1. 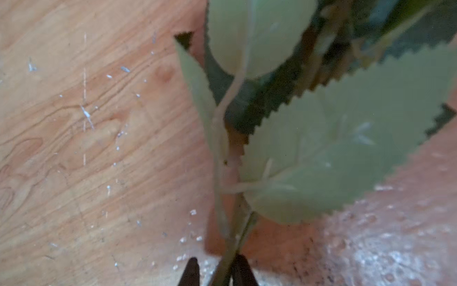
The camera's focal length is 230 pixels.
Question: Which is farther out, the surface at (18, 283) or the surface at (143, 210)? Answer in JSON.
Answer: {"value": "surface at (18, 283)"}

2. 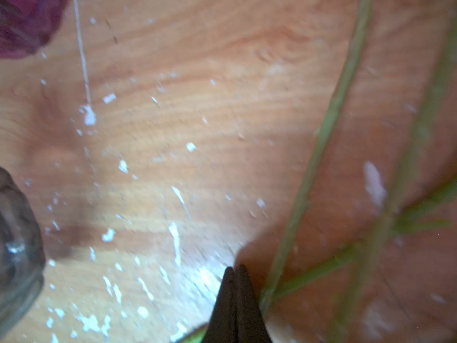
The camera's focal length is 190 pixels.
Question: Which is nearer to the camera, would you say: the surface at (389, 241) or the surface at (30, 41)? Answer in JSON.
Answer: {"value": "surface at (389, 241)"}

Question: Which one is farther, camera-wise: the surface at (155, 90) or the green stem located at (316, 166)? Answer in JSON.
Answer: {"value": "surface at (155, 90)"}

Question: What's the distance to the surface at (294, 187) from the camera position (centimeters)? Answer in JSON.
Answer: {"value_cm": 8.8}

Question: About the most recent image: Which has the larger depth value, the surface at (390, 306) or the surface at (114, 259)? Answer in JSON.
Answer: {"value": "surface at (114, 259)"}

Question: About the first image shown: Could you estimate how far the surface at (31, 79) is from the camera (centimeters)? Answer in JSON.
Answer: {"value_cm": 12.1}

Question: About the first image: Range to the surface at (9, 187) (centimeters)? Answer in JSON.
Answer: {"value_cm": 13.2}

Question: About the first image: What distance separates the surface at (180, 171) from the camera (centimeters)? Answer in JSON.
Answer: {"value_cm": 10.5}

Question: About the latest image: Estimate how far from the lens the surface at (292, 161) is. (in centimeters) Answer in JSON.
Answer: {"value_cm": 8.8}

